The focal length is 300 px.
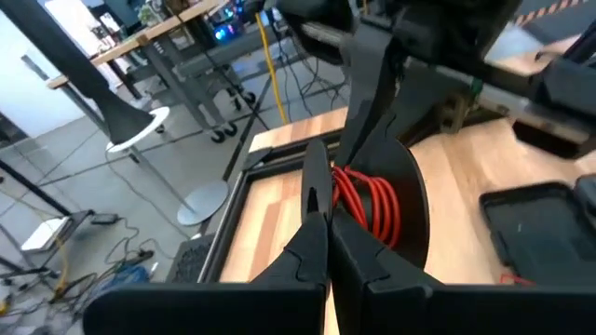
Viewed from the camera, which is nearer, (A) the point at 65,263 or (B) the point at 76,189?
(A) the point at 65,263

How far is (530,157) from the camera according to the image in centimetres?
39.9

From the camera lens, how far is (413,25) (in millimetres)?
152

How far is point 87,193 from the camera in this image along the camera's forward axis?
2961 millimetres

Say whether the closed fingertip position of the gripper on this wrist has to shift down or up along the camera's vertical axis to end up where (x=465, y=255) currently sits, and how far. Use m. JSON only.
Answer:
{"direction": "down", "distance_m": 0.077}

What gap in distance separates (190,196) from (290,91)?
1314 millimetres

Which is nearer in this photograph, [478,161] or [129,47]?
[478,161]

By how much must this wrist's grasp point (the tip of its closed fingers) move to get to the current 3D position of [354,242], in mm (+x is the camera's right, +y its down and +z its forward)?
(4, -1, -33)

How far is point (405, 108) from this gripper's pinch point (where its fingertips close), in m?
0.083

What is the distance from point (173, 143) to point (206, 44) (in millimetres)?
1225

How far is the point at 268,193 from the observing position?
576 millimetres

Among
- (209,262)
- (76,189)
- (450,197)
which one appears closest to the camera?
(450,197)

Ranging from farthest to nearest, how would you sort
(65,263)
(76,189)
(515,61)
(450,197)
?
(76,189), (65,263), (515,61), (450,197)

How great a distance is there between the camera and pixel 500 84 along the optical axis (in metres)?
0.146

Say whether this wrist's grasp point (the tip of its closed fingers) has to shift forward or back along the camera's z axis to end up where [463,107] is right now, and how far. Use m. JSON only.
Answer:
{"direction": "forward", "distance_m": 0.039}

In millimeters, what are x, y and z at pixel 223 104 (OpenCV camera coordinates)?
(-796, -686, 3133)

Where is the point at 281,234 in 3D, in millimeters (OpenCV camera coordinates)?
(-30, 101, 481)

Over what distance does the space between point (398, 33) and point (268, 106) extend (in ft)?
8.920

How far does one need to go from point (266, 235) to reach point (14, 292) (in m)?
2.674

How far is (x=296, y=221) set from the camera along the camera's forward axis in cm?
48.9

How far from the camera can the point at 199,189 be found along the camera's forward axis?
2.162m

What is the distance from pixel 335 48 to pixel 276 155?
42.8cm

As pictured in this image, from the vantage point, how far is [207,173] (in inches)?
92.21

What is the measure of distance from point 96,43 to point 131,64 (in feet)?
2.081

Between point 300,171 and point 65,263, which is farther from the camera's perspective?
point 65,263

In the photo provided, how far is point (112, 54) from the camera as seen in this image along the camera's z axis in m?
2.184

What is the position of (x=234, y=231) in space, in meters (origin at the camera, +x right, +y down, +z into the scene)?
(-0.116, 0.107, 0.529)
